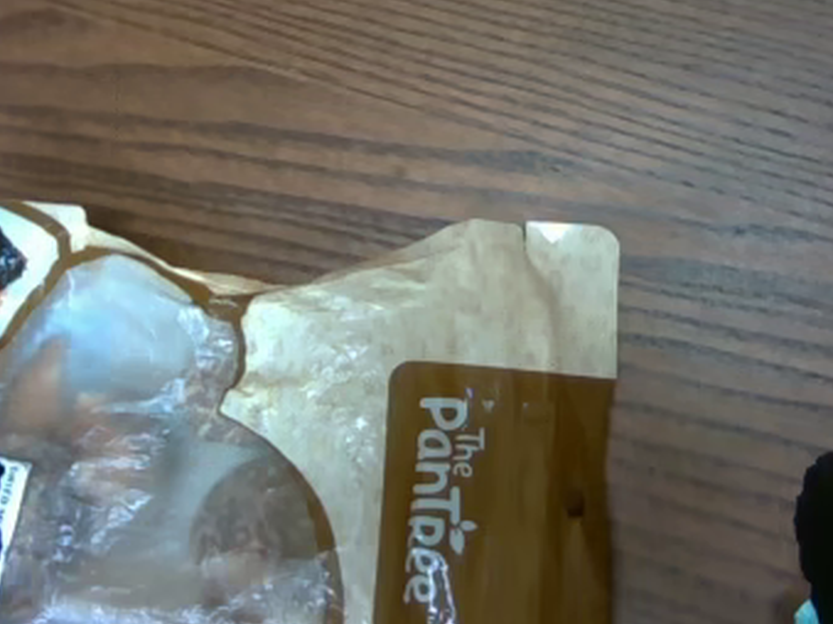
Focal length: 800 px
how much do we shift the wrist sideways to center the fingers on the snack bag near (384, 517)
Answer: left 9 millimetres
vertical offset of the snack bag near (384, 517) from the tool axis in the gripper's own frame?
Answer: down 84 millimetres
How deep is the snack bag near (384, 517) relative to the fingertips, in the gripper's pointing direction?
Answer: 76 millimetres
